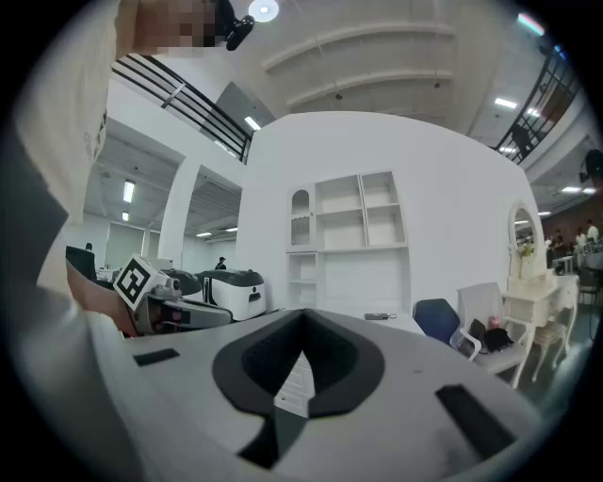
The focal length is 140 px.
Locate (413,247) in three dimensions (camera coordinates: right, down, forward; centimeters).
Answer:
(95.6, 9.0, 103.9)

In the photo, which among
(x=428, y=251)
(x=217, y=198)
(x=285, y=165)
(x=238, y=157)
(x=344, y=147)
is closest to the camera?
(x=428, y=251)

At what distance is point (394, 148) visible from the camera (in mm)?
1230

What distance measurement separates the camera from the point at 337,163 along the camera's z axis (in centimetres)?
148.7

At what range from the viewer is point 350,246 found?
1.281 m

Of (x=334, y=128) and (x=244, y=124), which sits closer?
(x=334, y=128)

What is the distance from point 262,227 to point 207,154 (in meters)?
1.288

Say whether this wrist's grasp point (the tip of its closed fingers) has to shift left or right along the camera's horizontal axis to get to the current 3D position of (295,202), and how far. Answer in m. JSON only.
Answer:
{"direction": "left", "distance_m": 0.062}

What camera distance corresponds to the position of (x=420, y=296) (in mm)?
941

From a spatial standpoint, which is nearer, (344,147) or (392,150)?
(392,150)

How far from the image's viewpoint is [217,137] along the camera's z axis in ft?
6.136

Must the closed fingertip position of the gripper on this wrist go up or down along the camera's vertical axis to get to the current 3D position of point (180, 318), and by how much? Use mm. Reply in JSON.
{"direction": "down", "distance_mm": 62}

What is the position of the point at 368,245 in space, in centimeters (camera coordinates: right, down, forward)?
(49.6, 6.4, 99.8)

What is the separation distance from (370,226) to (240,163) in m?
2.218

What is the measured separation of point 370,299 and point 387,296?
5.96 inches

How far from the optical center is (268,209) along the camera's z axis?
179.2 centimetres

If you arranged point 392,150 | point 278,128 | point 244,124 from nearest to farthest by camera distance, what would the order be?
point 392,150
point 278,128
point 244,124

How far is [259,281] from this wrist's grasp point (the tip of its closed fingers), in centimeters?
138.6

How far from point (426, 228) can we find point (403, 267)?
42.1cm

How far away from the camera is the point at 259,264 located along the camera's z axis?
5.554 ft

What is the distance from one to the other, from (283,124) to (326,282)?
259.1cm

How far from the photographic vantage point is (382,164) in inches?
49.88

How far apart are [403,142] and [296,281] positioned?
185.3 centimetres

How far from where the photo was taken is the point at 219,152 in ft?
5.647

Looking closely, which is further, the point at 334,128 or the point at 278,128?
the point at 278,128

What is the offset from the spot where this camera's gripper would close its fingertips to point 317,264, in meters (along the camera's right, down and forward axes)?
(0.136, 0.176, 1.056)

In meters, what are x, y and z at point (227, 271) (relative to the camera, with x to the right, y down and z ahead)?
(-0.701, 0.327, 1.213)
